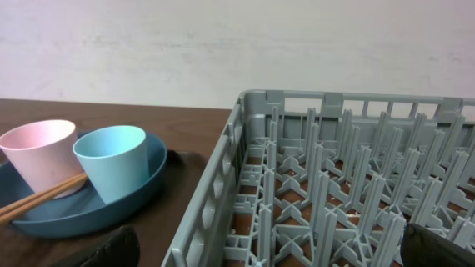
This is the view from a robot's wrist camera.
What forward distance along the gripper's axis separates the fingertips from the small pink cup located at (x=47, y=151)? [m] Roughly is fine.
Around 0.20m.
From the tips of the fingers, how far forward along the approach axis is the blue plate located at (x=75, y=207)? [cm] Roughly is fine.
Around 20cm.
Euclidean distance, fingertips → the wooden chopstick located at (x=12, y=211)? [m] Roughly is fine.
Around 0.30m.
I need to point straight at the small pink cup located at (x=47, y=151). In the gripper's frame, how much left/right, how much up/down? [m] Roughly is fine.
Left 0.25m, then down 0.06m.
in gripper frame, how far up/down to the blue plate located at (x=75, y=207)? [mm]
Down 136mm.
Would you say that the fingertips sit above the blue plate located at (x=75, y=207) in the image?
No.
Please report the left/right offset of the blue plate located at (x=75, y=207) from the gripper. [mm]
Left 239mm.
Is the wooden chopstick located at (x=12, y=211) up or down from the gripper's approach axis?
Down.
